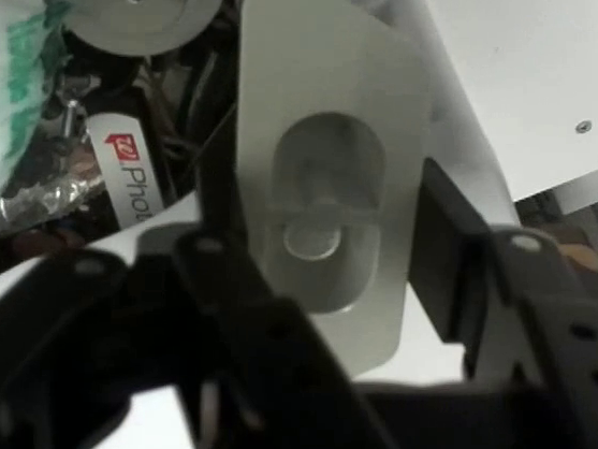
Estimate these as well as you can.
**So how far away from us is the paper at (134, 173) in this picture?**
22.1cm.

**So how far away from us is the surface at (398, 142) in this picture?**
15.6cm.

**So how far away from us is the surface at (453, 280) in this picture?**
14.5cm.

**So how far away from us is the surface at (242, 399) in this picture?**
8.8cm.

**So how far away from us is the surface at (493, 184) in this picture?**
18.7cm.

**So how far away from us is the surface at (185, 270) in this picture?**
11.9cm.

